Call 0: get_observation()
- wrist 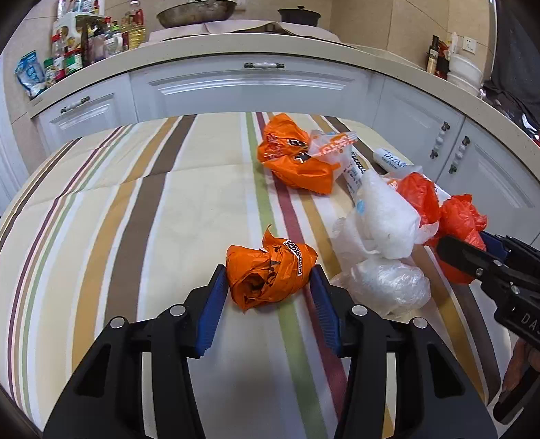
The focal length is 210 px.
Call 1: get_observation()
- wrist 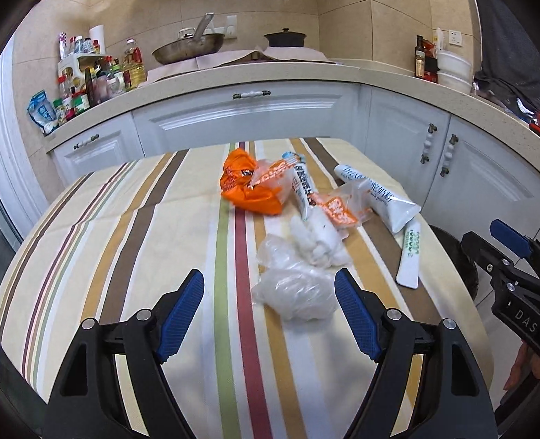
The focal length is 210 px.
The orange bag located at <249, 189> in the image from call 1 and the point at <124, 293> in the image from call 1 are 17.3 centimeters apart.
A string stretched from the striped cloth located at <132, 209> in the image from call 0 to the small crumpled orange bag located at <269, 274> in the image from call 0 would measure 16.0 centimeters.
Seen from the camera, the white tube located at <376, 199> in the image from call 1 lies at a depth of 22.7 centimeters.
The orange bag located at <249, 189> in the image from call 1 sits 22.5 centimeters from the camera.
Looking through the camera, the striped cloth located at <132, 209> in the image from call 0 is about 17.8 centimeters away.
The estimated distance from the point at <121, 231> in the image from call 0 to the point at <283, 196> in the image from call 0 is 15.9 centimeters.
